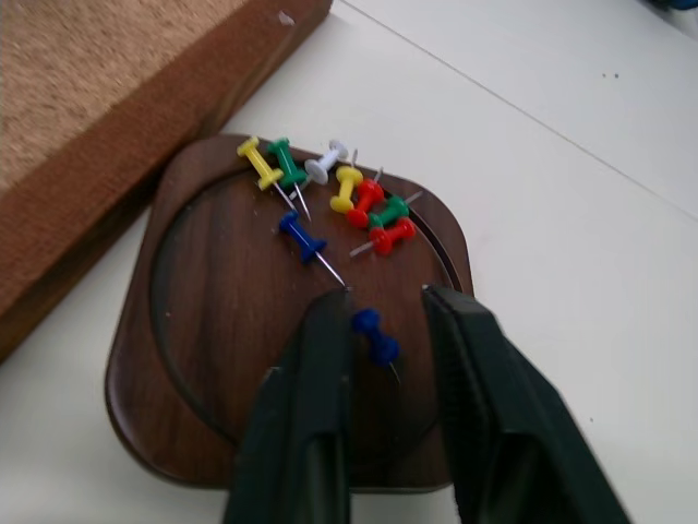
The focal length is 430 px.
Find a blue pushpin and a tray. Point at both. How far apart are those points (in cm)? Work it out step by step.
Blue pushpin: pixel (374, 334), depth ≈ 11.1 cm
Tray: pixel (218, 328), depth ≈ 10.2 cm
Offset in the image plane ≈ 3.8 cm
Depth offset = 11.1 - 10.2 = 0.9 cm
Straight-line distance = √(offset in the image plane² + depth offset²) = √(3.8² + 0.9²) = 3.9 cm
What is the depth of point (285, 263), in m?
0.12
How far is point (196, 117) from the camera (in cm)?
11.9
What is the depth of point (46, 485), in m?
0.08
